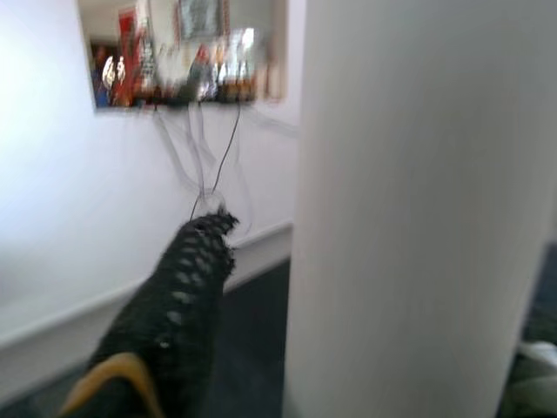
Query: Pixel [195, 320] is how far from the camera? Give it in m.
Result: Pixel [195, 320] sits about 0.069 metres away.
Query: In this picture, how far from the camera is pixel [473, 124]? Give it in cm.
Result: Roughly 4.9 centimetres.
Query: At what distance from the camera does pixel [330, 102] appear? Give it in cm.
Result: It's 5.6 centimetres away.
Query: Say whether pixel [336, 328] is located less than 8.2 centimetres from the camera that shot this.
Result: Yes
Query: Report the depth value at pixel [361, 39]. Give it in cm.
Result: 5.2 centimetres from the camera.
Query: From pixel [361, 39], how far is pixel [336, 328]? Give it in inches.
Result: They're about 1.9 inches apart.
